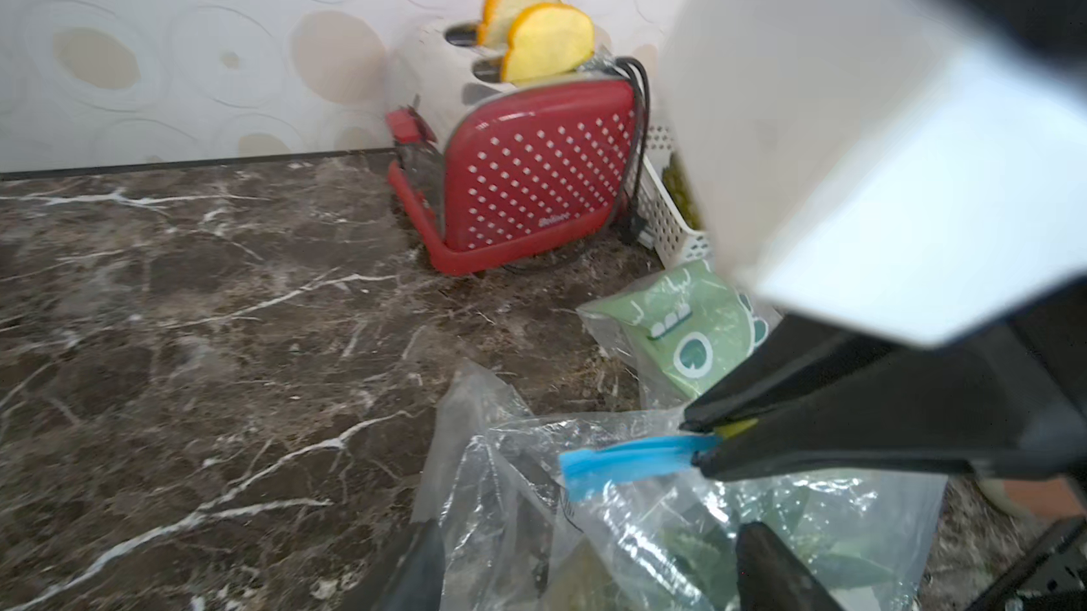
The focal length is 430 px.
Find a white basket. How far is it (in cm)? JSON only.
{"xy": [683, 244], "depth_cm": 52.5}
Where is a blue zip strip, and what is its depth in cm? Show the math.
Location: (649, 457)
Edges: (563, 479), (717, 437)
Span in pixels = sqrt((717 - 563)**2 + (479 - 437)**2) = 160 px
Real span ~ 4.8 cm
Depth = focal length * real span / span in pixels = 430 * 4.8 / 160 = 12.9 cm
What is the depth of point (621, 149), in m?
0.51
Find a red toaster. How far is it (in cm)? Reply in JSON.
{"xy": [507, 172], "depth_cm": 42.4}
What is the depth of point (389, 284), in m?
0.48
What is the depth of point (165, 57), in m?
0.47
